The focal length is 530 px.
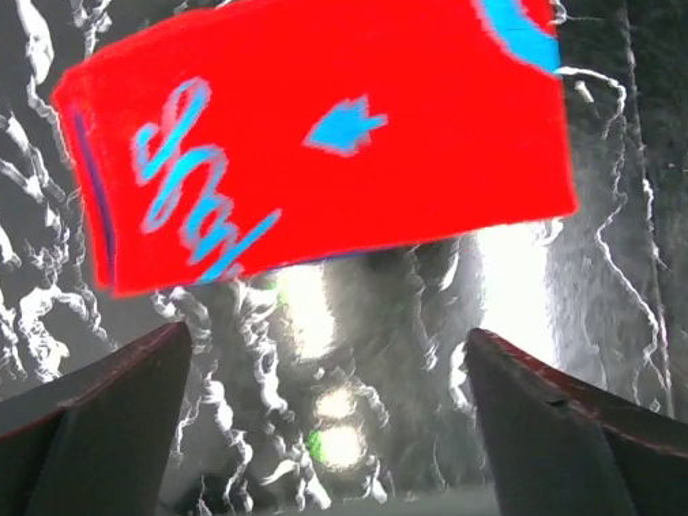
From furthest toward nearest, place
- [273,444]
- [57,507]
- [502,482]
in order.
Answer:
[273,444], [502,482], [57,507]

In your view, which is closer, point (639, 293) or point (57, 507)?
point (57, 507)

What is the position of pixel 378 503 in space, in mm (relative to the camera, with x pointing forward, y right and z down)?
(304, 20, 143)

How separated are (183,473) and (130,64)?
23.7 cm

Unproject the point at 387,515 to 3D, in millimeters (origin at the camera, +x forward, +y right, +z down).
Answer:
(305, 25, 151)

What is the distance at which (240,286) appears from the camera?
0.297 m

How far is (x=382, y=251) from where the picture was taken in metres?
0.283

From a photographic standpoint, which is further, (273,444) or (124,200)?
(273,444)

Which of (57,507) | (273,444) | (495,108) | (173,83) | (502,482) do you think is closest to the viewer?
(57,507)

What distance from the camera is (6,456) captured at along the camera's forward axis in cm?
6.7

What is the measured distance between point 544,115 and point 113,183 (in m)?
0.217

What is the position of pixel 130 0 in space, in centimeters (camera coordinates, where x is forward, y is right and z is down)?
(28.4, -11.4, -13.7)

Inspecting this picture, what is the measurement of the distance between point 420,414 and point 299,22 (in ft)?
0.698

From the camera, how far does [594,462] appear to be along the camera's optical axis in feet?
0.263

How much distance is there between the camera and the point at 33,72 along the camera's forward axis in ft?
0.974

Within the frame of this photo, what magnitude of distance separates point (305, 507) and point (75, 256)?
0.202 m

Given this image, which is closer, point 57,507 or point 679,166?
point 57,507

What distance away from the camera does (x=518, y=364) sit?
11.5cm

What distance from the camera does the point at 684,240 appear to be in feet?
0.859

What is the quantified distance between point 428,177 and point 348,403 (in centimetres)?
13.4

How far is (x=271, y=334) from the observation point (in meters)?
0.298

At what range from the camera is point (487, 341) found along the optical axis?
140 mm

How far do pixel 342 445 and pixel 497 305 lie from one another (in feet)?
0.390
